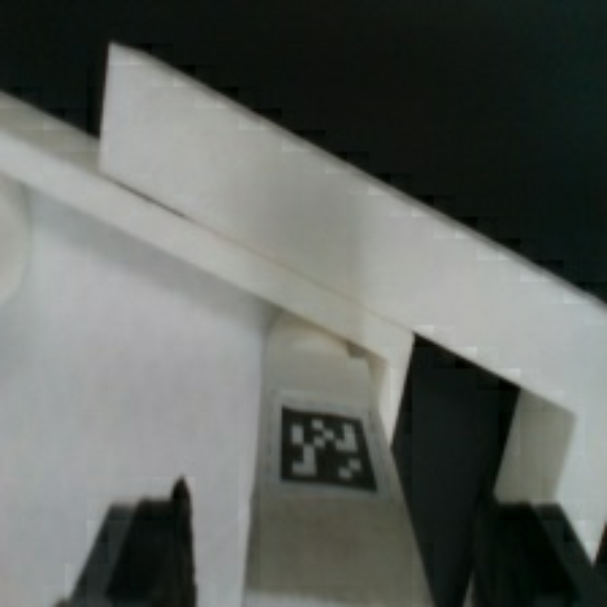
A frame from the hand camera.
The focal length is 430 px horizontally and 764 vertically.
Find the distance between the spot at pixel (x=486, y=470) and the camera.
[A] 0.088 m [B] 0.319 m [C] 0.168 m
C
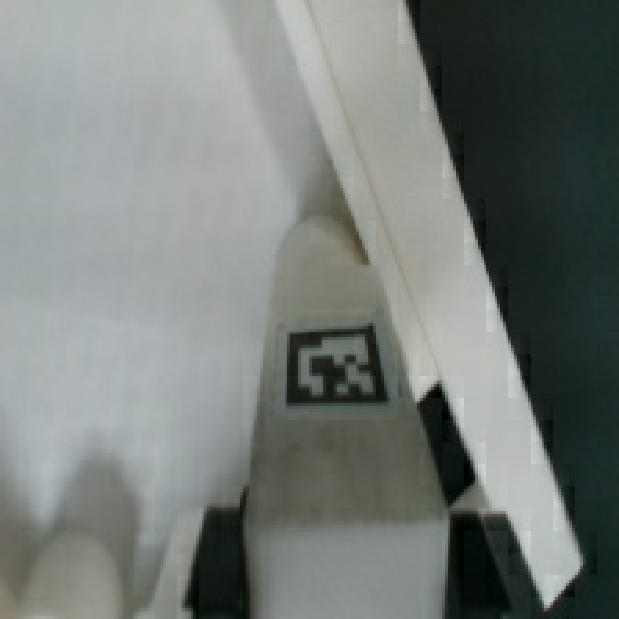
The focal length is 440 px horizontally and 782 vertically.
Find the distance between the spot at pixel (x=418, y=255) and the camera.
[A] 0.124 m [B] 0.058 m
A
